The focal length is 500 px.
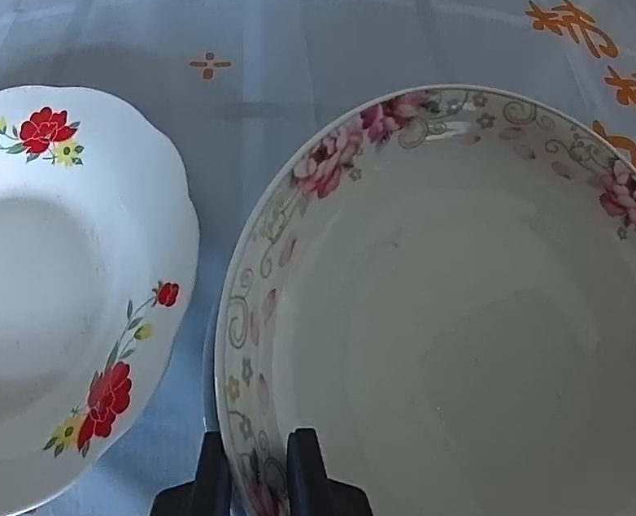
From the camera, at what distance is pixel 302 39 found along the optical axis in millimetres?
254

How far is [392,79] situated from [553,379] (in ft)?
0.540

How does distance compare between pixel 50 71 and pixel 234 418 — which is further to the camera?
pixel 50 71

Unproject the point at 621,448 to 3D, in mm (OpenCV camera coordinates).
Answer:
(110, 63, 144)

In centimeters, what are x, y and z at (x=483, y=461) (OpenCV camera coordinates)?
(5.5, 6.3, 14.5)

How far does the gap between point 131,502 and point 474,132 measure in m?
0.171

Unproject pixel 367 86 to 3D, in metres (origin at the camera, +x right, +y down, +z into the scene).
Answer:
(0.026, -0.086, 0.240)

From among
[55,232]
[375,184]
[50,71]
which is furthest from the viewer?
[50,71]

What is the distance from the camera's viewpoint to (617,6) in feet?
1.127

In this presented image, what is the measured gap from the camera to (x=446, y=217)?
16.6 centimetres

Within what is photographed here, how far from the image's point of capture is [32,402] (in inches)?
5.89

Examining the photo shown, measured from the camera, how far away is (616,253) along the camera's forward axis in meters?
0.166

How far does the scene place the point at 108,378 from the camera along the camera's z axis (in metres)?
0.143

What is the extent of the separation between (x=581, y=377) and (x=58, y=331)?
19.1 centimetres

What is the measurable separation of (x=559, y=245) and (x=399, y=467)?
99 millimetres

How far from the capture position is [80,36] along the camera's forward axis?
0.247 meters

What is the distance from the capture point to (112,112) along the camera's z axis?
0.601 feet

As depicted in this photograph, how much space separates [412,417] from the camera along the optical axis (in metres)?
0.147

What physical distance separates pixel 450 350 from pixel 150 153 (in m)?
0.127

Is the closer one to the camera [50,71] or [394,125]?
[394,125]

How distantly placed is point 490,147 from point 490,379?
0.260 ft

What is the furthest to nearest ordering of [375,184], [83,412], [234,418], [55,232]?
[55,232], [375,184], [83,412], [234,418]

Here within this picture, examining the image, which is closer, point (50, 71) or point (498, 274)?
point (498, 274)
